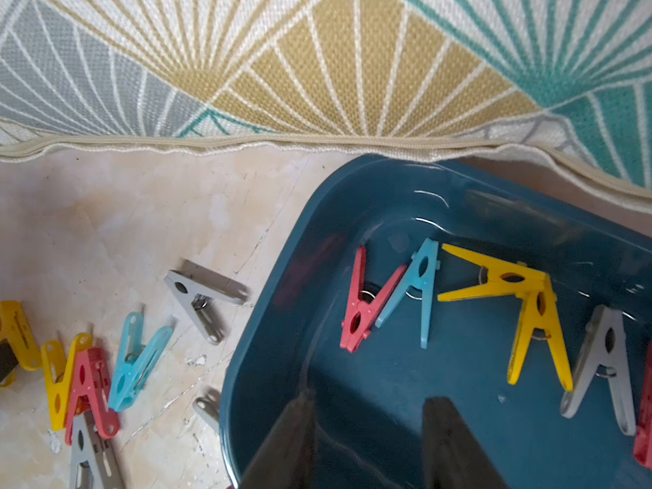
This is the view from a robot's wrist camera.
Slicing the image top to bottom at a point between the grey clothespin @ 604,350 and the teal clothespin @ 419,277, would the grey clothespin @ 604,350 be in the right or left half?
Right.
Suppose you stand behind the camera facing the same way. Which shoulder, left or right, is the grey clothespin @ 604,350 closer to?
Right.
